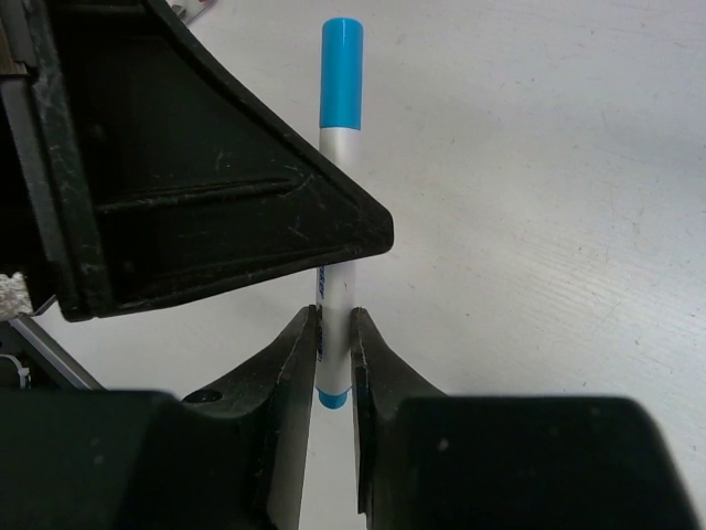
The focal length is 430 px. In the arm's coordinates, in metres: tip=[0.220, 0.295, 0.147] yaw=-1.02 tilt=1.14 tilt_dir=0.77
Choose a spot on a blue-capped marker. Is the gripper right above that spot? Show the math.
Blue-capped marker: at (342, 43)
Going straight down, the gripper lands at: (335, 319)
Error right in the picture ≈ 0.020 m
Error up in the picture ≈ 0.075 m
Picture right, in the arm's axes = (cos(yaw), sin(yaw)) = (cos(-1.02), sin(-1.02)) = (0.523, -0.852)
Picture up, in the arm's axes = (-sin(yaw), cos(yaw)) = (0.852, 0.523)
Move = error right × picture right + error up × picture up = 0.020 × (0.523, -0.852) + 0.075 × (0.852, 0.523) = (0.074, 0.022) m
New position = tip + move = (0.220, 0.295) + (0.074, 0.022) = (0.294, 0.317) m
Distance to move = √(0.074² + 0.022²) = 0.077 m
Lined up (within 0.02 m)? 0.077 ≥ 0.02, so no
